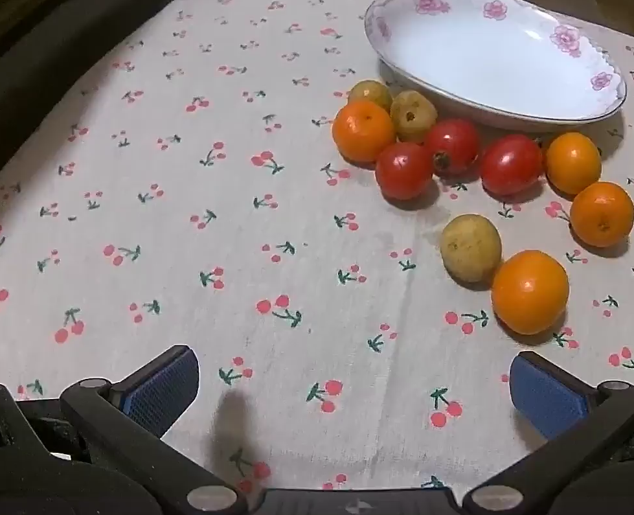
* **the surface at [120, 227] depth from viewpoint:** 223 mm
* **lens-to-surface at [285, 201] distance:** 236 mm
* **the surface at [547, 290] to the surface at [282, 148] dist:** 156 mm
